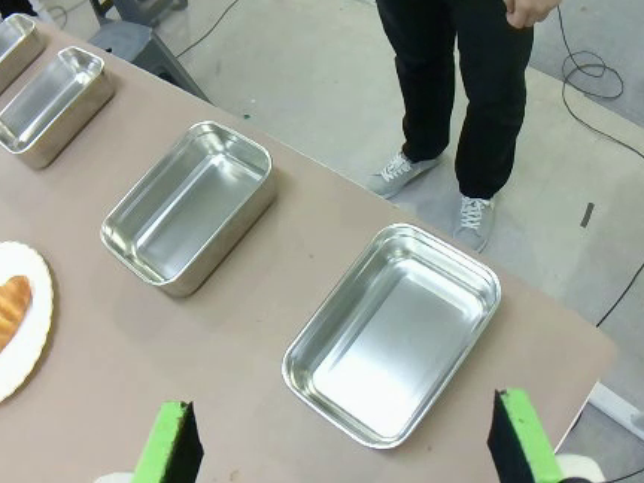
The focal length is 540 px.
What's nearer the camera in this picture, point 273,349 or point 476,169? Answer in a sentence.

It's point 273,349.

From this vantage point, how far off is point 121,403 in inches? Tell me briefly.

Depth: 20.4 inches.

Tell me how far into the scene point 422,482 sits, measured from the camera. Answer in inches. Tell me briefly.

Estimated at 17.1 inches.

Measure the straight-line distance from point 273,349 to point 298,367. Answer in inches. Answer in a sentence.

It comes to 2.2 inches.

